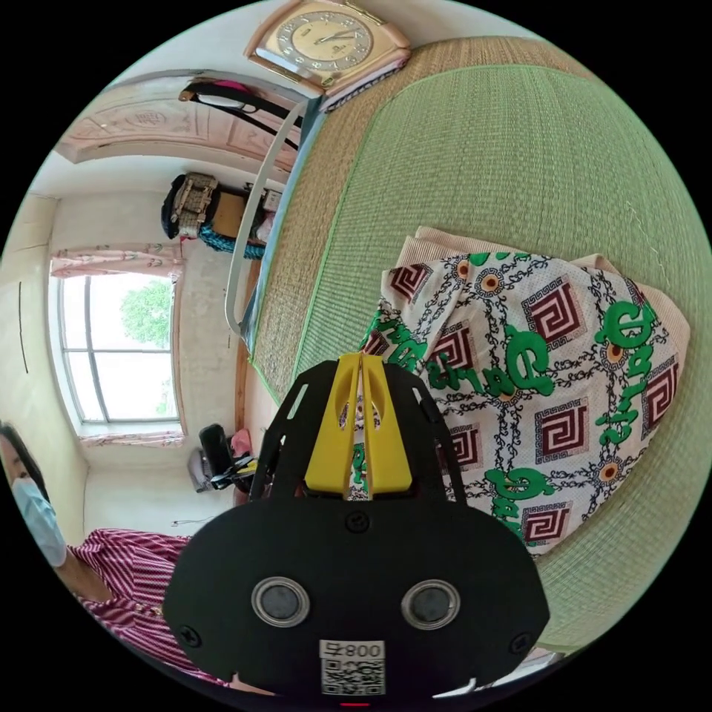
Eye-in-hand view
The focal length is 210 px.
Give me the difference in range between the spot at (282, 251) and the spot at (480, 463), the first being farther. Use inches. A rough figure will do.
15 inches
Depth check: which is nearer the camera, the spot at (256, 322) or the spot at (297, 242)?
the spot at (297, 242)
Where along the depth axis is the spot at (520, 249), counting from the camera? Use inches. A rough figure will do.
6 inches
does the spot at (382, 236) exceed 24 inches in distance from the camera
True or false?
false
